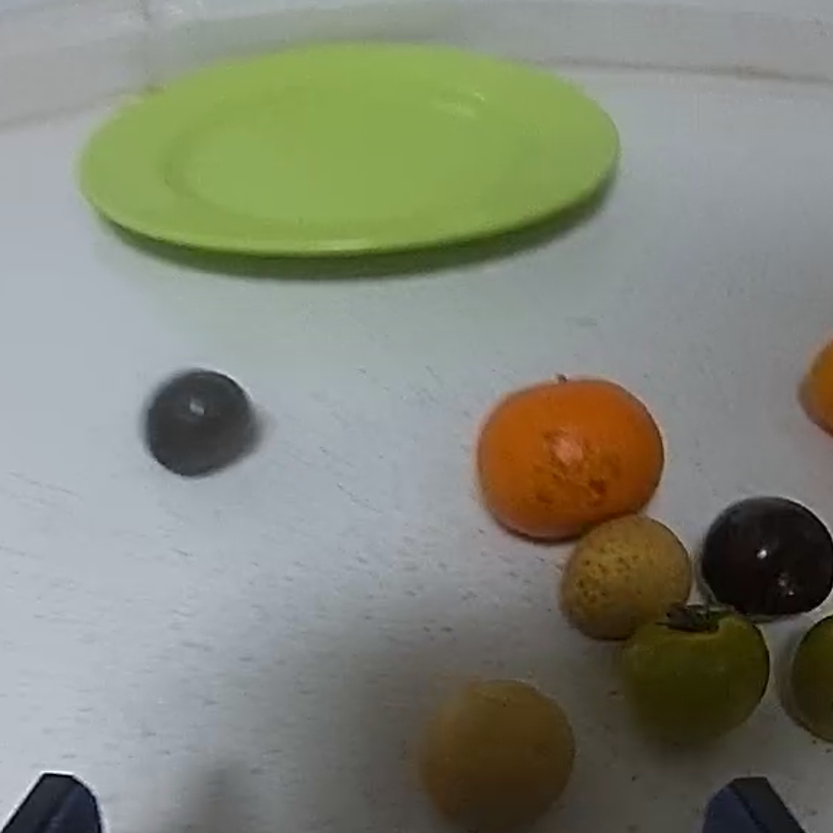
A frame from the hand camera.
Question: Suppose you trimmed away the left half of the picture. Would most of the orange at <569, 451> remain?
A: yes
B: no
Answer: A: yes

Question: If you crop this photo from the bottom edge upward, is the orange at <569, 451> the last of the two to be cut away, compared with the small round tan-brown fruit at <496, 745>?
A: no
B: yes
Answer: B: yes

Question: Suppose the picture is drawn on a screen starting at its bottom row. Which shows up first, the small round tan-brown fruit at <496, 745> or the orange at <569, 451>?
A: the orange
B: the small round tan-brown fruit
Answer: B: the small round tan-brown fruit

